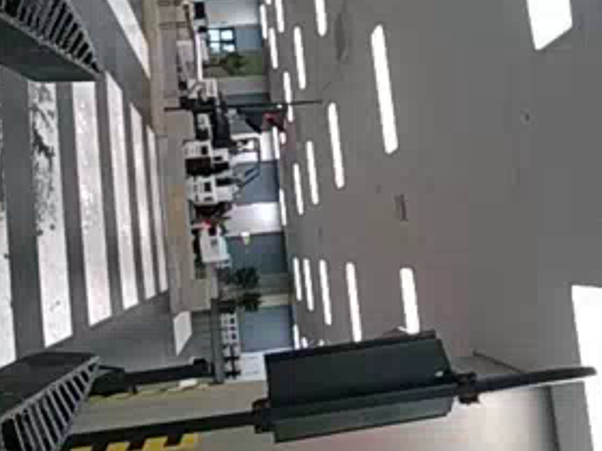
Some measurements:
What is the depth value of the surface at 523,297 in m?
2.77 metres.
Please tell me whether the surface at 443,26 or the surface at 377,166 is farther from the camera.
The surface at 377,166.
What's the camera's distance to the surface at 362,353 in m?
1.86 metres.
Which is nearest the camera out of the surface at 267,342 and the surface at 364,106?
The surface at 364,106.
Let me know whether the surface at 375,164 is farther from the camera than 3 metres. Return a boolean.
True
